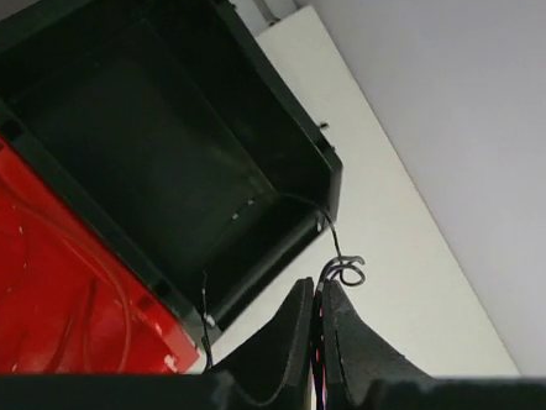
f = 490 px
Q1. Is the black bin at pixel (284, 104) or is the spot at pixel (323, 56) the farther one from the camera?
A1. spot at pixel (323, 56)

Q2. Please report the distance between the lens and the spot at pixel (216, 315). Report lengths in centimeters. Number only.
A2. 27.2

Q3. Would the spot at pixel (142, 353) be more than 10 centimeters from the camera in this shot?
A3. Yes

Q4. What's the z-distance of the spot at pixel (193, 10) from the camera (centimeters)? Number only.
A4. 26.2

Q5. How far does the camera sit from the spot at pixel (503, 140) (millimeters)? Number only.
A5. 294

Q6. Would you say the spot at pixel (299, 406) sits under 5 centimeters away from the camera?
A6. No

